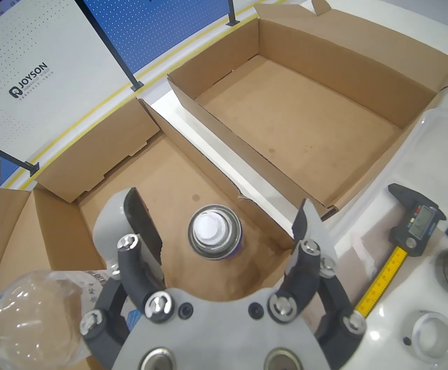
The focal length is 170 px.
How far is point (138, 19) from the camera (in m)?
1.51
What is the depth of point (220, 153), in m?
0.27
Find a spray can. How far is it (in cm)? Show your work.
Location: (215, 229)
Opposite edges: (215, 204), (215, 260)
Apparent span = 260 - 204 = 56 px
Actual span ≈ 4.1 cm
Depth = focal length * actual span / apparent span = 170 * 4.1 / 56 = 12.4 cm
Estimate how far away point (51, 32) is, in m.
1.20
